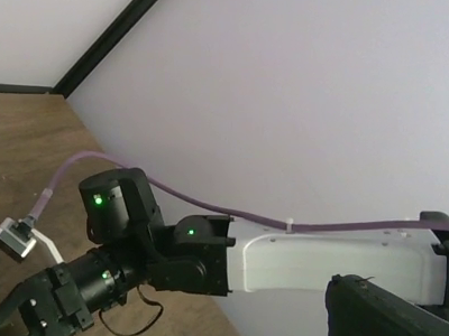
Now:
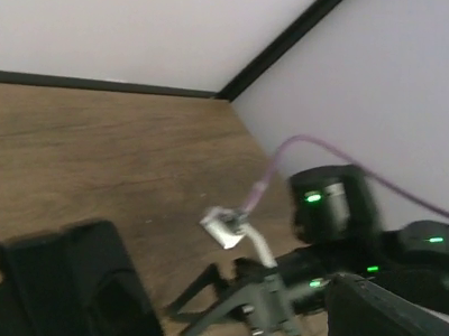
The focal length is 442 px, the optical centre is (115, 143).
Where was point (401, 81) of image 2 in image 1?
[213, 71]
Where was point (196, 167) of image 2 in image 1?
[28, 166]
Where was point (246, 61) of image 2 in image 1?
[77, 55]
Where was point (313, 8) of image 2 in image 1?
[136, 3]
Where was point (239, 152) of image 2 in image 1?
[74, 147]
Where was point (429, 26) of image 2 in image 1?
[231, 21]
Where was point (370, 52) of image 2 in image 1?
[187, 45]
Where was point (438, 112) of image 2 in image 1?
[243, 99]
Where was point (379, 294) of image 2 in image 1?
on the gripper
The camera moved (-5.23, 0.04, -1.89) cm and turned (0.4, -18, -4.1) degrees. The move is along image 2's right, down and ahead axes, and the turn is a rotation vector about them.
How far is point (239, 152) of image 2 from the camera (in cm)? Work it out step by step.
Same point in image 1: (74, 147)
Lens distortion: small
With the camera's turn undone = (74, 147) rotated by (-0.4, 18, 4.1) degrees = (214, 152)
Parallax in x = 214 - 239 = -25 px
Pixels from centre = 214 - 115 = 99 px
Depth = (focal length * move right - pixels from centre * move ahead) / parallax = (442 * (-5.23) - 99 * (-1.89)) / (-25) = (-2311.66 - (-187.11)) / (-25) = -2124.55 / (-25) = 85.0 cm
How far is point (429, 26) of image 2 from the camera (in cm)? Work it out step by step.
Same point in image 1: (231, 21)
Lens distortion: too large to triangulate
Depth by eye ~ 73.5 cm
